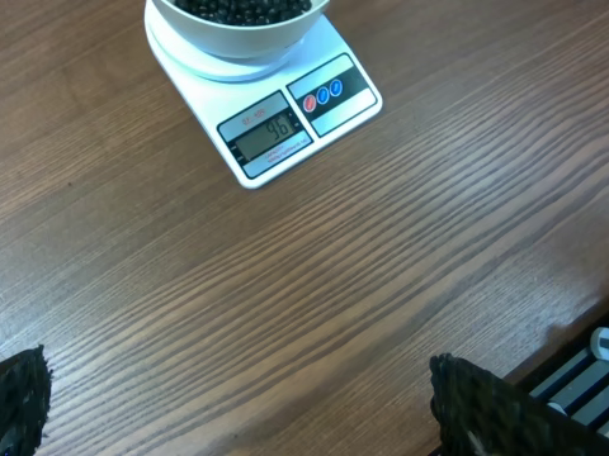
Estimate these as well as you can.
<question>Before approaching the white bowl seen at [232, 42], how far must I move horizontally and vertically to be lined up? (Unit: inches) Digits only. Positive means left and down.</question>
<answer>0.5, -2.5</answer>
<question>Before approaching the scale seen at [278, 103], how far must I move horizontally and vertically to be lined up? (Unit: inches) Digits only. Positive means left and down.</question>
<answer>-1.0, -0.5</answer>
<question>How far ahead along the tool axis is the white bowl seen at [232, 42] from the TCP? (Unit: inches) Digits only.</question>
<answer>9.9</answer>
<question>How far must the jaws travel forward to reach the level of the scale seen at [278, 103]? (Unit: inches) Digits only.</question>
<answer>11.6</answer>
